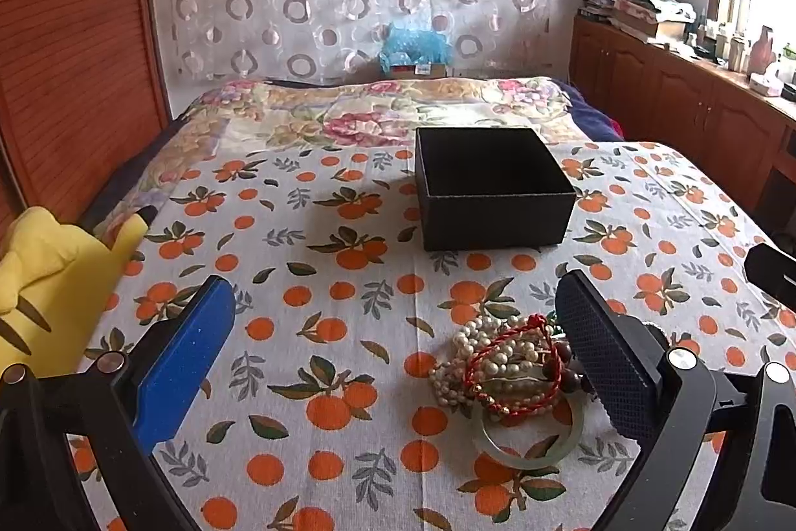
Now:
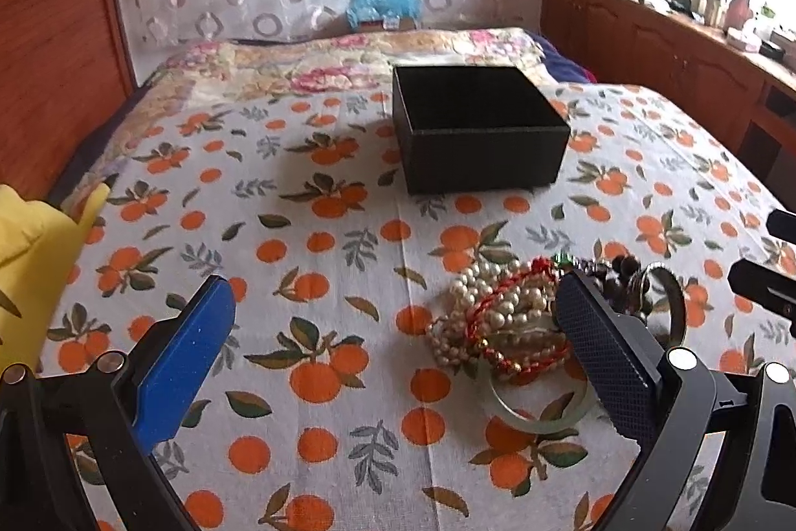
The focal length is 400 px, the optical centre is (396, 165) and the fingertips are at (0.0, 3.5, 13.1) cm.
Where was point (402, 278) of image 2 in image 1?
[412, 327]
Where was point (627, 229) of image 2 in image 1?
[627, 287]
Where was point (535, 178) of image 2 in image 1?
[542, 238]
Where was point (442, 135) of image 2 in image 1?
[456, 199]
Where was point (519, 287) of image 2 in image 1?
[515, 340]
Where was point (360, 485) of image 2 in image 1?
[360, 502]
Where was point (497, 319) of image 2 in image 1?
[491, 368]
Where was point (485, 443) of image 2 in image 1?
[473, 475]
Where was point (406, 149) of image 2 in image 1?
[425, 209]
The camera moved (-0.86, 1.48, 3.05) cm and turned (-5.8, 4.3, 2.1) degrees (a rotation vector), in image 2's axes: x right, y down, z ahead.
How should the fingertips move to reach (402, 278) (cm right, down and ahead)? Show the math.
Match in image 1: (412, 327)
Lens distortion: too large to triangulate
Estimated depth ≈ 24.5 cm
Right of the camera ≈ 0.4 cm
Down from the camera ≈ 7.2 cm
Offset = (right, down, depth) − fingertips = (0.4, 7.2, 24.5) − (0.0, 3.5, 13.1) = (0.4, 3.7, 11.4) cm
Between the fingers? no
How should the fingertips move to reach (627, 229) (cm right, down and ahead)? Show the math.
Match in image 1: (627, 287)
Lens distortion: too large to triangulate
Estimated depth ≈ 27.7 cm
Right of the camera ≈ 18.4 cm
Down from the camera ≈ 5.1 cm
Offset = (right, down, depth) − fingertips = (18.4, 5.1, 27.7) − (0.0, 3.5, 13.1) = (18.4, 1.6, 14.6) cm
Between the fingers? no
